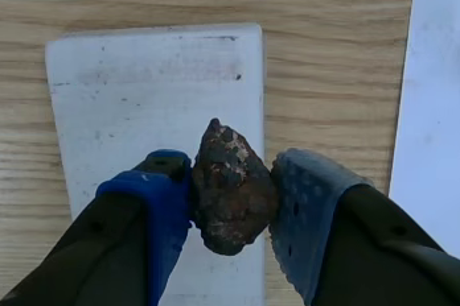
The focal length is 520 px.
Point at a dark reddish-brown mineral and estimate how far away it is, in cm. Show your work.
Location: (237, 199)
Endpoints: (233, 130), (237, 253)
Apparent span = √((237 - 233)² + (253 - 130)²) = 123 px
Real span ≈ 3.1 cm
Depth = focal length · real span / apparent span = 520 · 3.1 / 123 = 13.1 cm
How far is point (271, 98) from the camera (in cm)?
15.7
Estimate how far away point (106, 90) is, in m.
0.145
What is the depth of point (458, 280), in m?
0.083
